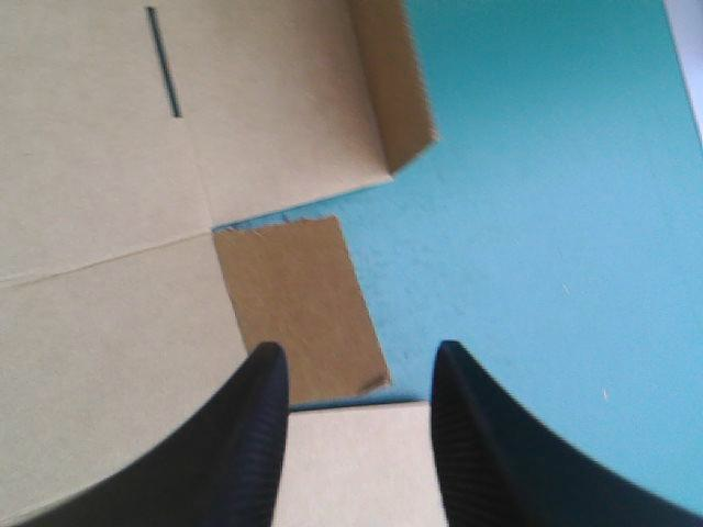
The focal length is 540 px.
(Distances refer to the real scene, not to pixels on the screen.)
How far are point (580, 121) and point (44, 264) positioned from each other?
33.5 cm

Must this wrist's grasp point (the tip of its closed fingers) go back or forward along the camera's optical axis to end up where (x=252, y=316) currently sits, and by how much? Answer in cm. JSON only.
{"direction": "forward", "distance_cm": 16.2}

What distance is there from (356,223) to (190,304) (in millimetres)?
101

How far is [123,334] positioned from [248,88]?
0.143 metres

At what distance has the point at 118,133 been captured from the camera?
0.272 m

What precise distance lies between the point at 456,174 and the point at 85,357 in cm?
22.6

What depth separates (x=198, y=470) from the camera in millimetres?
72

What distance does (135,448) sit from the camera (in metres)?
0.262

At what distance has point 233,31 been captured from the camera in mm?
299

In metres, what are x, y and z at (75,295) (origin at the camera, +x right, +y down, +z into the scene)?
(-0.129, 0.027, 0.257)

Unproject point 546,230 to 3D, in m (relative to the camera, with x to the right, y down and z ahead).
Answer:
(0.127, -0.005, 0.353)

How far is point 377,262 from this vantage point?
31.3 cm

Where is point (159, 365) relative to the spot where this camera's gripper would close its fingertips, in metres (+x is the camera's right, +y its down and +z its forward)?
(-0.095, 0.030, 0.145)

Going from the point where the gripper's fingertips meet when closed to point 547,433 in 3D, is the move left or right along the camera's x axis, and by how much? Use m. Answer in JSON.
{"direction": "right", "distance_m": 0.028}

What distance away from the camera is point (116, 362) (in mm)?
261

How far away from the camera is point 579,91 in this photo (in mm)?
377

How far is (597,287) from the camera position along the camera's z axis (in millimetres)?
364

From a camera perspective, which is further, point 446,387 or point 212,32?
point 212,32

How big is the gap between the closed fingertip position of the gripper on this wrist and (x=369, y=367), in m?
0.188

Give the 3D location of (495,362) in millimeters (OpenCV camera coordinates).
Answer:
(89, 77, 335)

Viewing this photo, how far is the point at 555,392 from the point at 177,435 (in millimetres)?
316

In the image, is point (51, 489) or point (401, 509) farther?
point (401, 509)

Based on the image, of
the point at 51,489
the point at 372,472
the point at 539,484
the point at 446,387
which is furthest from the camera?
the point at 372,472

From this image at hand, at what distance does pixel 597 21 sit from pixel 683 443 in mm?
303

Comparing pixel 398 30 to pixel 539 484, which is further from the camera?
pixel 398 30

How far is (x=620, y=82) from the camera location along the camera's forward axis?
0.391 metres

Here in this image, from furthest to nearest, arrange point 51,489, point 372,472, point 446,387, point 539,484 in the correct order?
point 372,472
point 51,489
point 446,387
point 539,484
